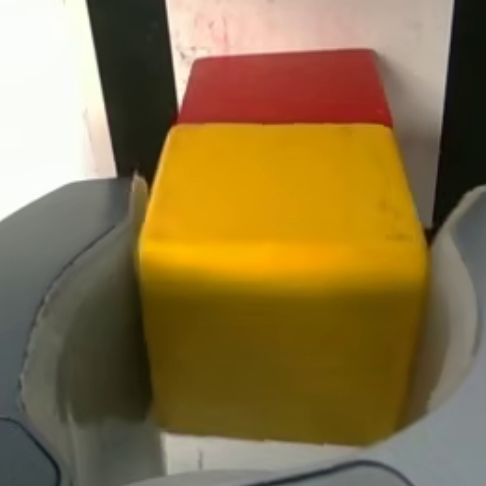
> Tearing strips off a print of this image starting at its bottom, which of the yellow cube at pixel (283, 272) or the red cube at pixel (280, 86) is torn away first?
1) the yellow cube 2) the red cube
1
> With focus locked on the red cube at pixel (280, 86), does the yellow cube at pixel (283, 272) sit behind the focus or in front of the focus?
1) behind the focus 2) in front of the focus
2
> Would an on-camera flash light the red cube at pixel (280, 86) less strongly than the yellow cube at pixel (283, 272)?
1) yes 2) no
1
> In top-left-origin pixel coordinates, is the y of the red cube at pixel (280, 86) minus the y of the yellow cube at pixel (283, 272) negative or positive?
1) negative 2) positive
1
